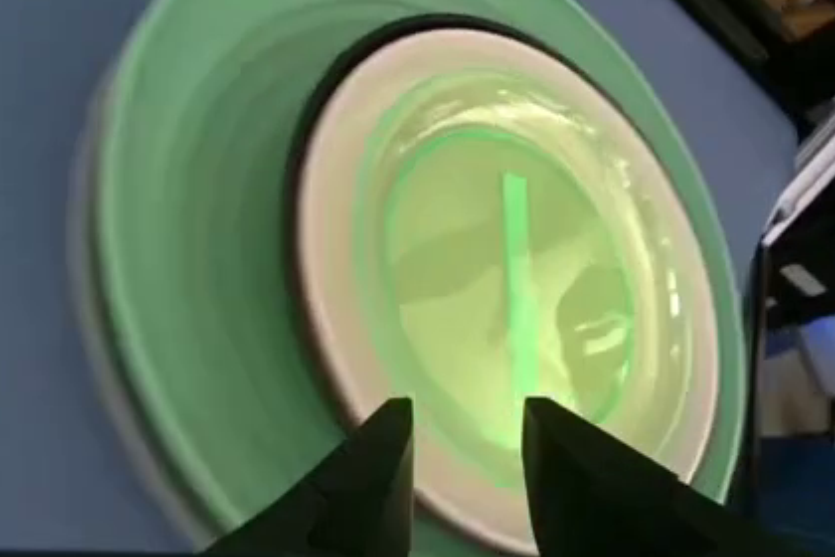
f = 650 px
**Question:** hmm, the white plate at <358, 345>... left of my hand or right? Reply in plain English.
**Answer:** Going by the photo, left.

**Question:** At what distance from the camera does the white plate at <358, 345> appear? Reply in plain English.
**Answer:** Somewhere near 176 mm.

